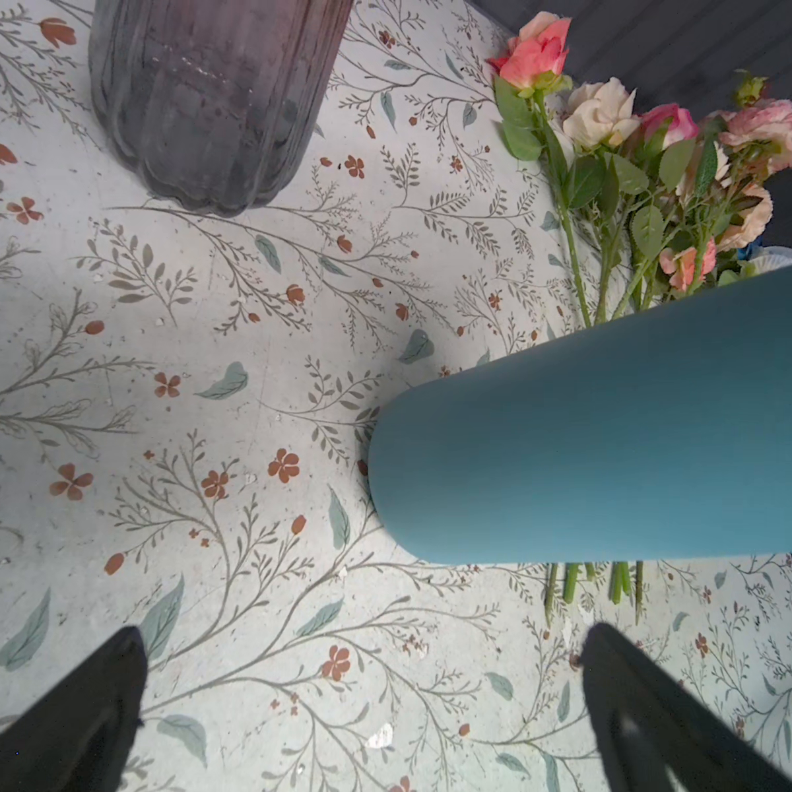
Q: How far forward is the vase at (206, 72), measured from the fingertips along where the gripper points, in centimetres? Round it. Answer in JSON.
A: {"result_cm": 14}
Q: the move, not forward, that aims the claw at the vase at (206, 72), in centimetres? Round it. Answer in JSON. Positive means right and up.
A: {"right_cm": -6, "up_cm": 11}
